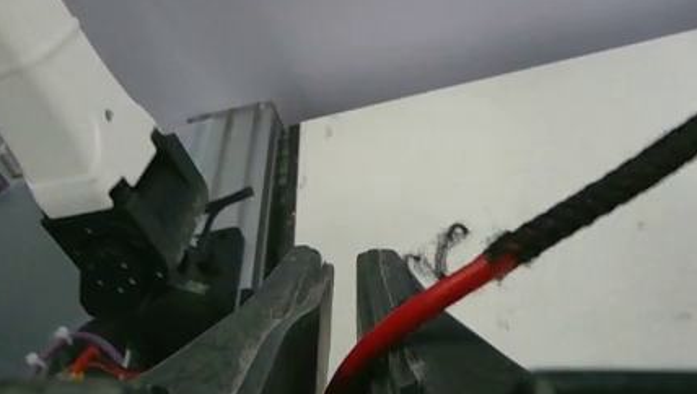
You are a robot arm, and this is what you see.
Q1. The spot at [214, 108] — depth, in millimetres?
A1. roughly 722 mm

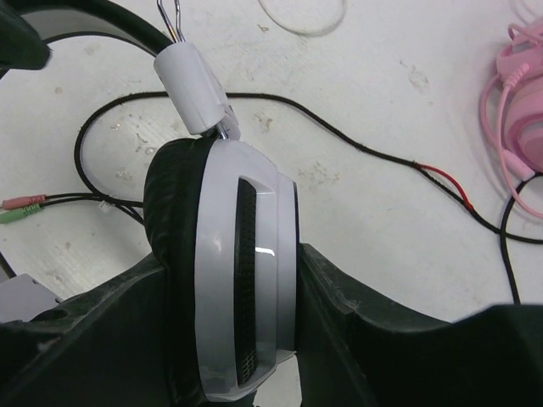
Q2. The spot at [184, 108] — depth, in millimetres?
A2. roughly 127 mm

